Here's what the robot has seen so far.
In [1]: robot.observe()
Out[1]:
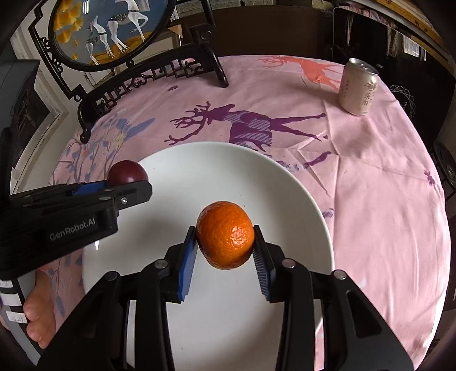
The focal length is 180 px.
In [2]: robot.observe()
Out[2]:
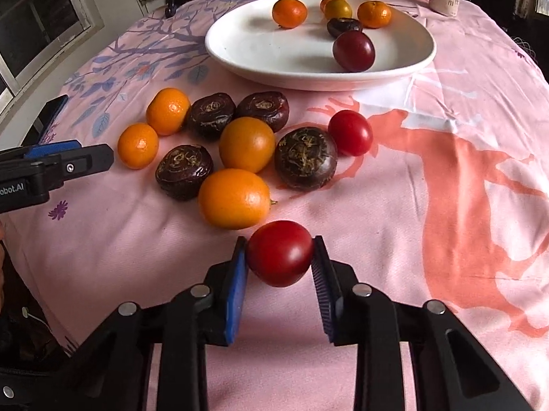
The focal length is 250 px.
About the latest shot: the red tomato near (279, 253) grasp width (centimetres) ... 3
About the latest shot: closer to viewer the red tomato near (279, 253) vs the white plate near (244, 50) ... red tomato
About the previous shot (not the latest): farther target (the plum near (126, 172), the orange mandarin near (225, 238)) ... plum
